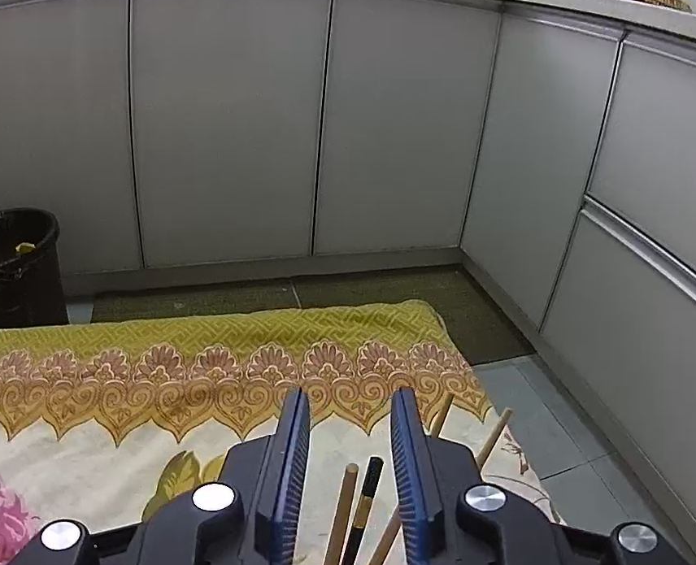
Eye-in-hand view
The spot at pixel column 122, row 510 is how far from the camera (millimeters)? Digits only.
363
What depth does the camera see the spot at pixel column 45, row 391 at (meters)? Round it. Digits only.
0.45
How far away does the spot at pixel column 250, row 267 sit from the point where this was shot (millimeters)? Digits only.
1182
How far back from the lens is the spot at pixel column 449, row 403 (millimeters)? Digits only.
501
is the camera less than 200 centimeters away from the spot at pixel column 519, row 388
Yes
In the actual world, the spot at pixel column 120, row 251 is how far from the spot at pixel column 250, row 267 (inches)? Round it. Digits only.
12
